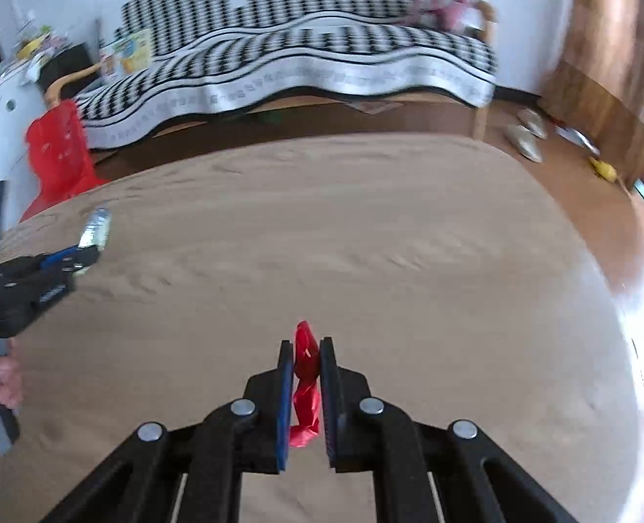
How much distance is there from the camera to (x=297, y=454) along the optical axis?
0.16 metres

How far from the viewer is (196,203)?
0.32 meters

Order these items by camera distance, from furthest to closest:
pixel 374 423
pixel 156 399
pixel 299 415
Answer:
1. pixel 156 399
2. pixel 299 415
3. pixel 374 423

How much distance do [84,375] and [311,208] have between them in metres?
0.28

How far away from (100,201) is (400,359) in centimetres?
45.3

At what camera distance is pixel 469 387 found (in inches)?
7.03

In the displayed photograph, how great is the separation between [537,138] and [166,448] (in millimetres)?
1803

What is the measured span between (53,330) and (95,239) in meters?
0.13

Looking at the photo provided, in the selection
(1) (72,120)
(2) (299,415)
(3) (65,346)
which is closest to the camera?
(2) (299,415)

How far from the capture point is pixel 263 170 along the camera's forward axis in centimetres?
34.1

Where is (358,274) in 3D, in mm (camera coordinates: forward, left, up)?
(243, -30, -10)

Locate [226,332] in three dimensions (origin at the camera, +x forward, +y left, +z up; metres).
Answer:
(0.220, 0.074, -0.055)

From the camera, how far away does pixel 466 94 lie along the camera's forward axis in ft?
2.59

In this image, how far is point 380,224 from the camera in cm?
27.5

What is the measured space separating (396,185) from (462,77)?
0.76 m

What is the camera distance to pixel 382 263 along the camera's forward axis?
24.8 centimetres

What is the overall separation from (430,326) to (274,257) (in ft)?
0.47

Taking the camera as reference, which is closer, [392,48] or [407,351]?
[407,351]

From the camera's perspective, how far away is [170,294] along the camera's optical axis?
9.65 inches

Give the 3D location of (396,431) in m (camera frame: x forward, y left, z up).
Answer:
(0.064, -0.019, -0.042)

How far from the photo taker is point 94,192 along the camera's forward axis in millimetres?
380

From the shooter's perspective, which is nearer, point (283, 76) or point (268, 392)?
point (268, 392)

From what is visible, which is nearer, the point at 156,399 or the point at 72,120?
the point at 156,399
